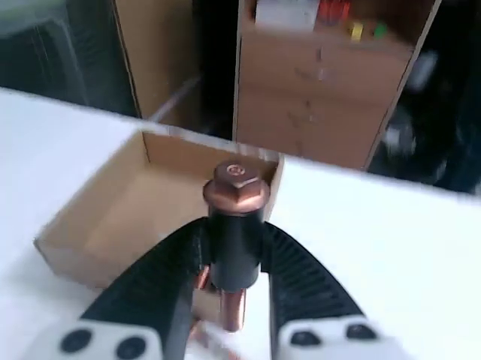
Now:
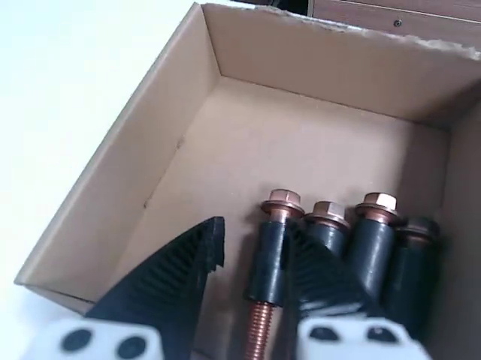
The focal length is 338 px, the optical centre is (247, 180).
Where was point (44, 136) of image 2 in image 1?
[38, 196]
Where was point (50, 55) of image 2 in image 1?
[45, 152]
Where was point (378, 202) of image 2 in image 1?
hidden
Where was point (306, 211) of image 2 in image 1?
hidden
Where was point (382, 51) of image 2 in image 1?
[235, 157]
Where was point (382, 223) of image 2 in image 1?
hidden
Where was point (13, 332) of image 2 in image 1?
[10, 301]
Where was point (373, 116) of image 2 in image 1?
hidden
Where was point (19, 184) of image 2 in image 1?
[19, 223]
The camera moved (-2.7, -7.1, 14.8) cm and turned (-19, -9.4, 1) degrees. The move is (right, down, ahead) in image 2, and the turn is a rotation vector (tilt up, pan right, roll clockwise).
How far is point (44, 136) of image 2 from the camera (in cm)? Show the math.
Same point in image 1: (38, 196)
Lens distortion: small
Corrected for the turn = (38, 196) rotated by (19, 9.4, -1) degrees = (102, 88)
Shift in x = 102 - 44 = 58 px
Pixels from centre = 102 - 247 = -145 px
Depth = (focal length * move right - pixels from centre * move ahead) / shift = (338 * (-2.7) - (-145) * 14.8) / 58 = (-912.6 - (-2146)) / 58 = 1233.4 / 58 = 21.3 cm
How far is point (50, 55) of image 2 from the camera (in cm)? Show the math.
Same point in image 1: (45, 152)
Lens distortion: small
Corrected for the turn = (45, 152) rotated by (19, 9.4, -1) degrees = (100, 42)
Shift in x = 100 - 50 = 50 px
Pixels from centre = 100 - 247 = -147 px
Depth = (focal length * move right - pixels from centre * move ahead) / shift = (338 * (-2.7) - (-147) * 14.8) / 50 = (-912.6 - (-2175.6)) / 50 = 1263 / 50 = 25.3 cm
